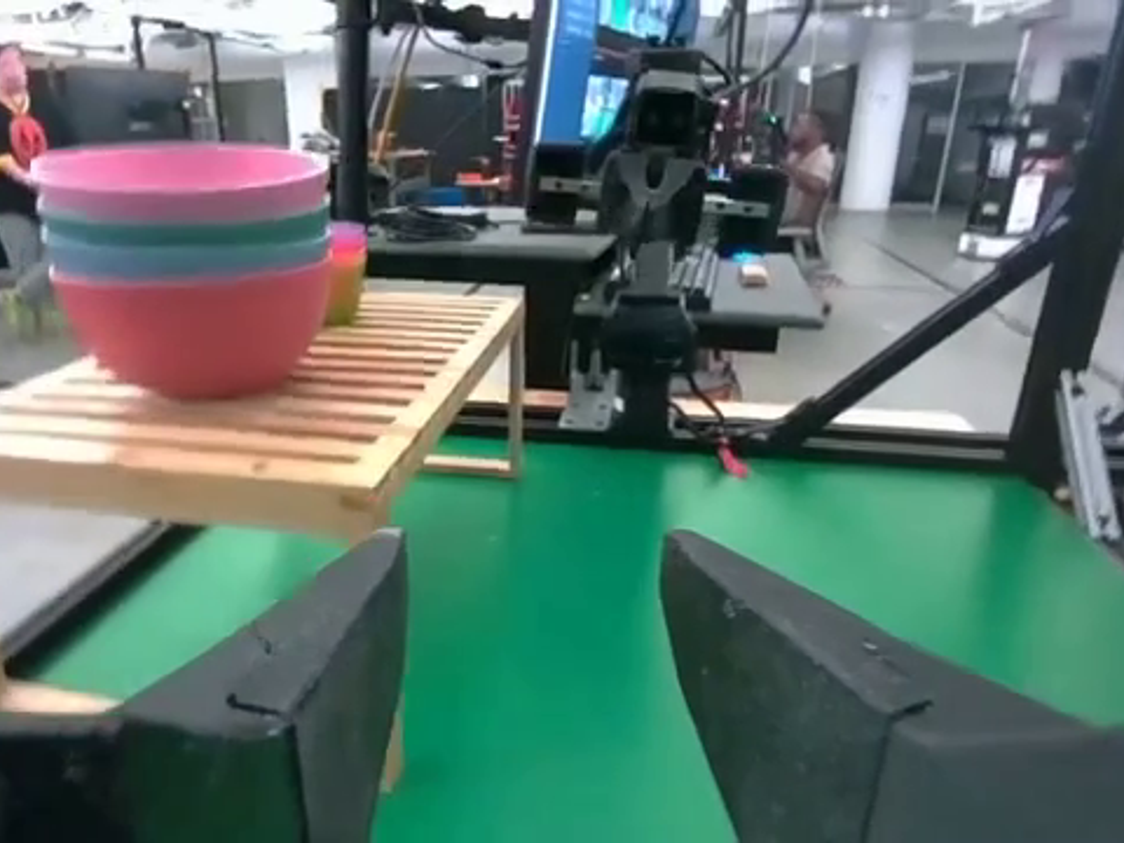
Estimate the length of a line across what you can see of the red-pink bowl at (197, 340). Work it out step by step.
Physical span ≈ 12.0 cm
Edges: (78, 338), (319, 327)
Span in pixels = sqrt((319 - 78)^2 + (338 - 327)^2) = 241 px
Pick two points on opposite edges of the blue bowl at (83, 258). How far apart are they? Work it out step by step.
Physical span ≈ 12.9 cm
Edges: (47, 253), (323, 258)
Span in pixels = sqrt((323 - 47)^2 + (258 - 253)^2) = 276 px
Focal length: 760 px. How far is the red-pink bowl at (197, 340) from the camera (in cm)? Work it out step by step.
Distance from the camera = focal length * physical span / span in pixels = 760 * 12.0 / 241 = 37.8 cm
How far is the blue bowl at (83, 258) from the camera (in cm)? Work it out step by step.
Distance from the camera = focal length * physical span / span in pixels = 760 * 12.9 / 276 = 35.5 cm
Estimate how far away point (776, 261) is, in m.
1.488
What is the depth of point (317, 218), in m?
0.388
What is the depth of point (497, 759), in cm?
39.8
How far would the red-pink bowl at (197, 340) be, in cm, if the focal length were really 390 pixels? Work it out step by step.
Distance from the camera = focal length * physical span / span in pixels = 390 * 12.0 / 241 = 19.4 cm
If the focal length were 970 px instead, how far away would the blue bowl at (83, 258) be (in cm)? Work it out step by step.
Distance from the camera = focal length * physical span / span in pixels = 970 * 12.9 / 276 = 45.3 cm
